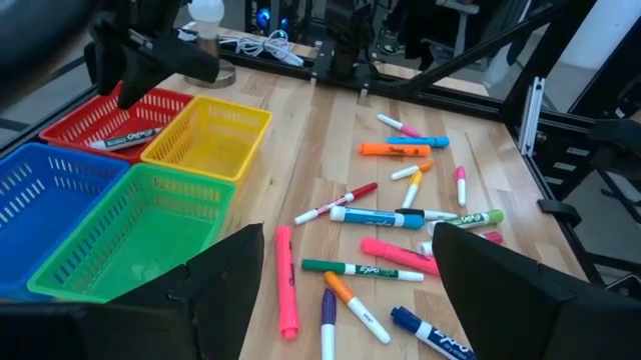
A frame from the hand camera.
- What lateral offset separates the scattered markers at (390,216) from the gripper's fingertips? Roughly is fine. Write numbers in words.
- Right by seventy-four millimetres.
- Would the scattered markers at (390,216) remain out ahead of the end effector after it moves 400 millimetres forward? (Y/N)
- N.
